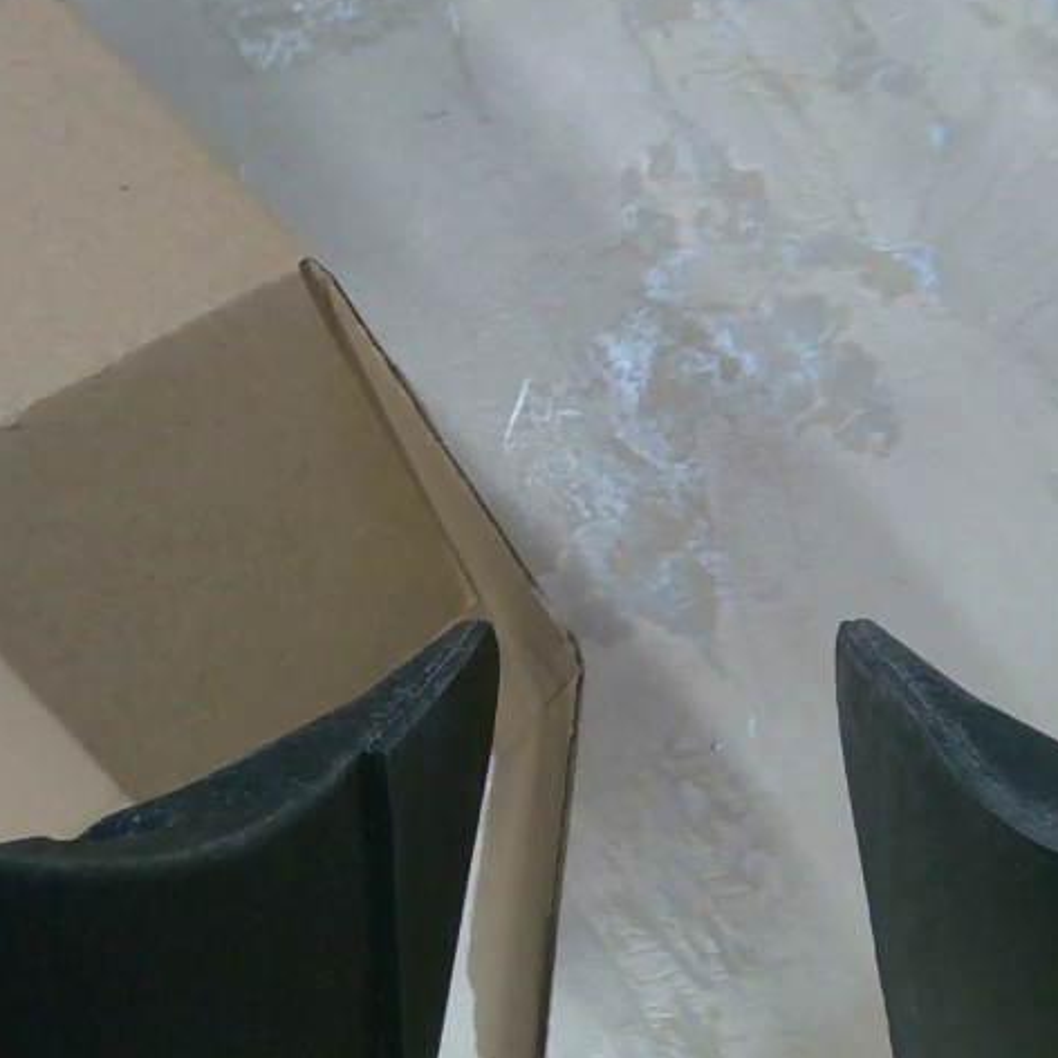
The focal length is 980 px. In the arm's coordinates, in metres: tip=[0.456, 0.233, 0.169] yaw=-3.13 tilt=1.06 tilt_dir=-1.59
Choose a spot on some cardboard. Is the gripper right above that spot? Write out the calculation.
Cardboard: at (93, 388)
Going straight down, the gripper lands at: (647, 669)
Gap right in the picture ≈ -0.071 m
Gap up in the picture ≈ 0.028 m
Picture right, in the arm's axes = (cos(yaw), sin(yaw)) = (cos(-3.13), sin(-3.13)) = (-1.000, -0.012)
Picture up, in the arm's axes = (-sin(yaw), cos(yaw)) = (0.012, -1.000)
Move = gap right × picture right + gap up × picture up = -0.071 × (-1.000, -0.012) + 0.028 × (0.012, -1.000) = (0.071, -0.027) m
New position = tip + move = (0.456, 0.233) + (0.071, -0.027) = (0.527, 0.206) m
Length of the move = √(0.071² + (-0.027)²) = 0.076 m
Lined up (within 0.02 m)? 0.076 ≥ 0.02, so no
